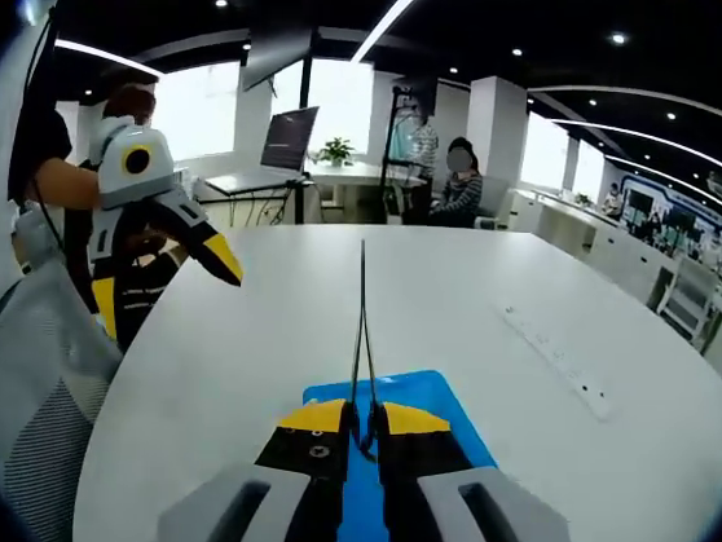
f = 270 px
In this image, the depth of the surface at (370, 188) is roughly 2.66m.
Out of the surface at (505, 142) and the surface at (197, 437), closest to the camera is the surface at (197, 437).
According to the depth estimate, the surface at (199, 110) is 3.32m from the camera.
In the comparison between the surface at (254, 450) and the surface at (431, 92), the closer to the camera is the surface at (254, 450).
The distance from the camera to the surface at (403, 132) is 1.77m.
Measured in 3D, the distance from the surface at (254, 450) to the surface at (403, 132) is 1.99m.
